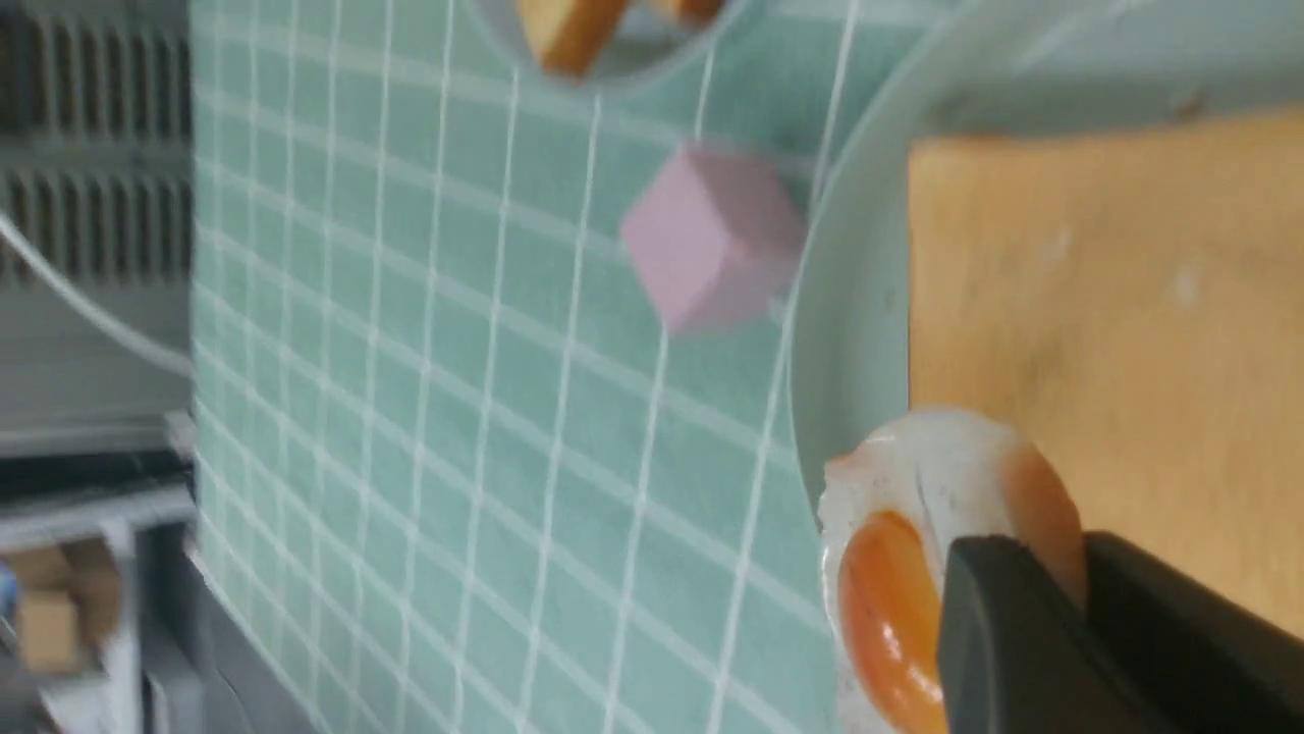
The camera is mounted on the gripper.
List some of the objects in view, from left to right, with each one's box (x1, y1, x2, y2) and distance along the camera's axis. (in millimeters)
1. cardboard box: [15, 590, 83, 673], 1595 mm
2. white bowl: [464, 0, 761, 93], 279 mm
3. pink polyhedron block: [621, 147, 805, 332], 238 mm
4. light blue plate: [791, 0, 1304, 507], 202 mm
5. bread slice: [909, 107, 1304, 635], 178 mm

